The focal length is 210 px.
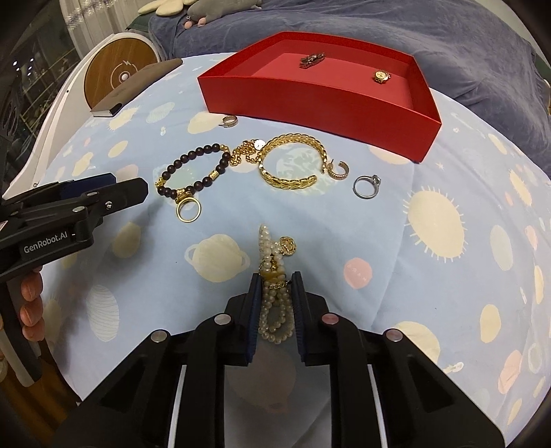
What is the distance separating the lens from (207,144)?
0.602 ft

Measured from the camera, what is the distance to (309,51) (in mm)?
288

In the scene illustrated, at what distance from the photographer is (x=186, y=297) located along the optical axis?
0.125 m

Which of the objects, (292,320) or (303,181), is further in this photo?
(303,181)

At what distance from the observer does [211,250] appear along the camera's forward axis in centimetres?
14.0

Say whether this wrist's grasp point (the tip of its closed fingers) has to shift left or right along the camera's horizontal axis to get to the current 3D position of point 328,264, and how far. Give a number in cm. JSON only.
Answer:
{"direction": "right", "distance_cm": 3.2}

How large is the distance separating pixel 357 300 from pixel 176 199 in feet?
0.505

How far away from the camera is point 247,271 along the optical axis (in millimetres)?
131

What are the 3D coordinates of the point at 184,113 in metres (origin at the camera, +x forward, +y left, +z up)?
(0.229, 0.118, 0.143)

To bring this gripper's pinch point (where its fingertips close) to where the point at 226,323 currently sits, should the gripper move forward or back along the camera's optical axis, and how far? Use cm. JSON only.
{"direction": "back", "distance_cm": 5.4}

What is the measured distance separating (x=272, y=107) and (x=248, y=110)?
0.030 m

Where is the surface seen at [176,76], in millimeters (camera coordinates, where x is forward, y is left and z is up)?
(311, 197, 292)

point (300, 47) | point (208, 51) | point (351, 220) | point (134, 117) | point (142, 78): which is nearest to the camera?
point (351, 220)

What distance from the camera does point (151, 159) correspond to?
0.636 ft

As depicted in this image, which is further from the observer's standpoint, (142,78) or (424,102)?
(142,78)

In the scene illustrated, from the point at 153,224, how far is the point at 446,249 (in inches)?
9.24

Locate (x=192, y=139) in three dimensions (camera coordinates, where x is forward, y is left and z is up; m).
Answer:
(0.199, 0.088, 0.090)

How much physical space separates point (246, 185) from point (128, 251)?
0.114m

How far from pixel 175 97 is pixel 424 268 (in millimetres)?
370

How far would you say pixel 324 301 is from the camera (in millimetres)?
92

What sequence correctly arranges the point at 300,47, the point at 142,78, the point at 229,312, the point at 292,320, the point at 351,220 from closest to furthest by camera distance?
1. the point at 229,312
2. the point at 292,320
3. the point at 351,220
4. the point at 300,47
5. the point at 142,78

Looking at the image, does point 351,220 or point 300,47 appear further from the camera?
point 300,47

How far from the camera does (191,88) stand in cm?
26.6

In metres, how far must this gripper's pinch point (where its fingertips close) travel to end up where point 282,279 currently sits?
0.008

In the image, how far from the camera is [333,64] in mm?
271

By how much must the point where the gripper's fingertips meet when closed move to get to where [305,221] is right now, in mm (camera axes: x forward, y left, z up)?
(16, -19, 38)

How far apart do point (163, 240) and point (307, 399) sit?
0.488 ft
